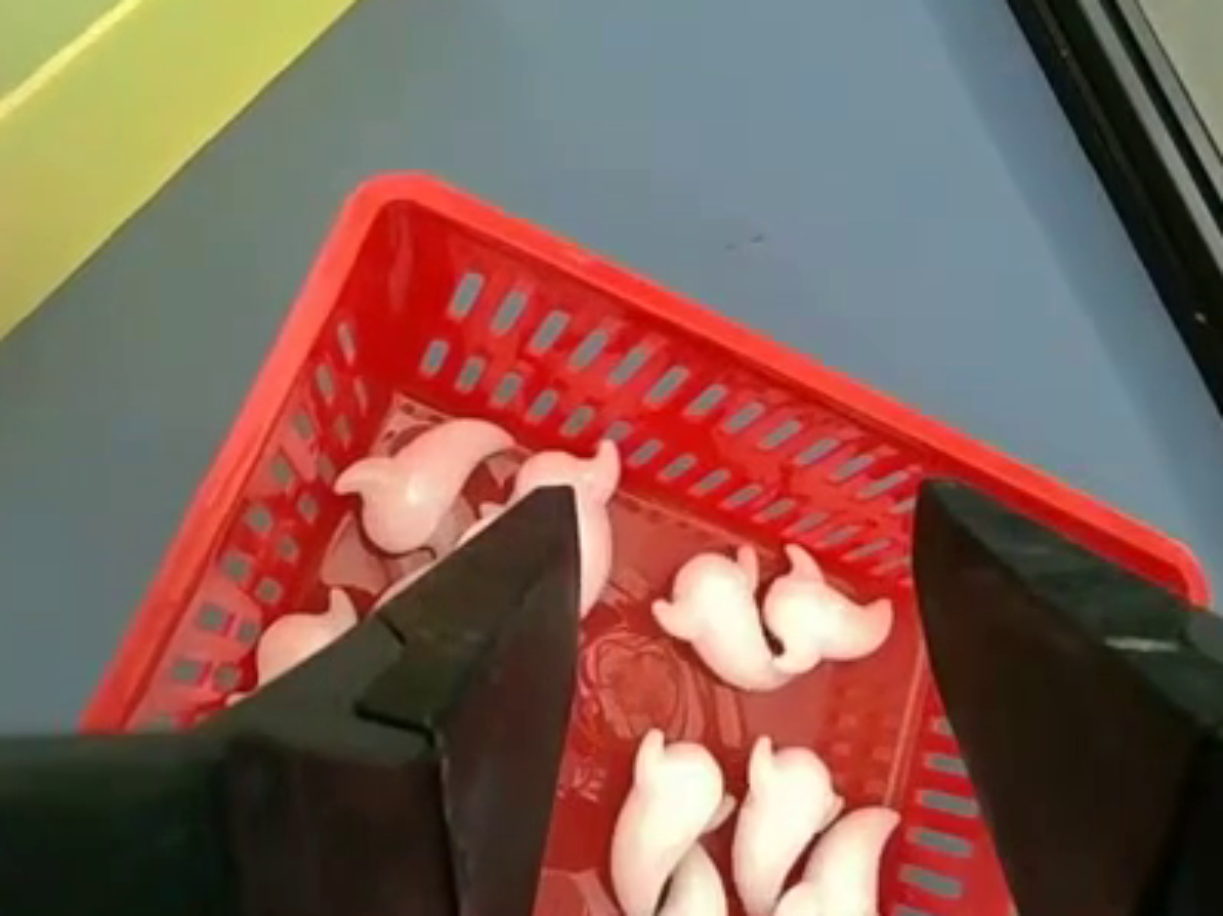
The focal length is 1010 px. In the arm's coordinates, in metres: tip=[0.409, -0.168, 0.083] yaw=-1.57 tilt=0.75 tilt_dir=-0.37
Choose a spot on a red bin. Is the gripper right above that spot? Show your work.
Red bin: pixel (588, 351)
Going straight down, the gripper lands at: (558, 621)
Gap right in the picture ≈ -0.006 m (as if seen from straight overhead; perspective puts the point's pixel right of the landing spot)
Gap up in the picture ≈ 0.039 m
Picture right, in the arm's axes = (cos(yaw), sin(yaw)) = (cos(-1.57), sin(-1.57)) = (0.001, -1.000)
Picture up, in the arm's axes = (-sin(yaw), cos(yaw)) = (1.000, 0.001)
Move = gap right · picture right + gap up · picture up = -0.006 · (0.001, -1.000) + 0.039 · (1.000, 0.001) = (0.039, 0.006) m
New position = tip + move = (0.409, -0.168) + (0.039, 0.006) = (0.448, -0.162) m
Length of the move = √(0.039² + 0.006²) = 0.039 m
Lined up (within 0.02 m)? 0.039 ≥ 0.02, so no
